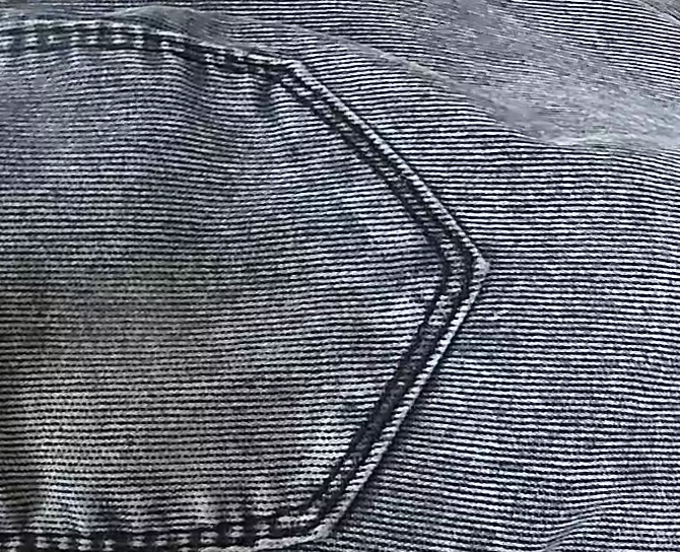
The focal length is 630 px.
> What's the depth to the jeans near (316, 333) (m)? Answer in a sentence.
It's 0.115 metres away.
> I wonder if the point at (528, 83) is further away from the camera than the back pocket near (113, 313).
yep
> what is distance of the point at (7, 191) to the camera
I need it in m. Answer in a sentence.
It's 0.105 metres away.
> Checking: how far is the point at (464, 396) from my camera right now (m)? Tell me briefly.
About 0.113 metres.
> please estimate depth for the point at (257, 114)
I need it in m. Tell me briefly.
Depth: 0.128 metres.
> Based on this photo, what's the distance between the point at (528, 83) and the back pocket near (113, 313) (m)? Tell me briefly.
Close to 0.109 metres.
